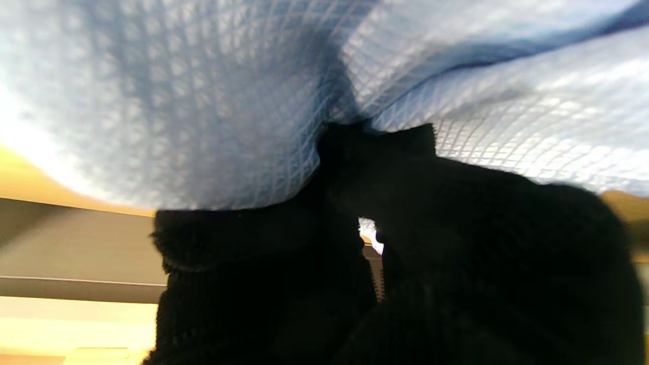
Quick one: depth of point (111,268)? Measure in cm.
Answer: 44.2 cm
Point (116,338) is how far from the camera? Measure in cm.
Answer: 40.5 cm
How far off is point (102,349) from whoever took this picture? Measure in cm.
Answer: 39.3 cm
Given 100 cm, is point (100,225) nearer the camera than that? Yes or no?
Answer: yes
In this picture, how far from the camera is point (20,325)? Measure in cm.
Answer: 38.3 cm
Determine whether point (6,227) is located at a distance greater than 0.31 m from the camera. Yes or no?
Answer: yes
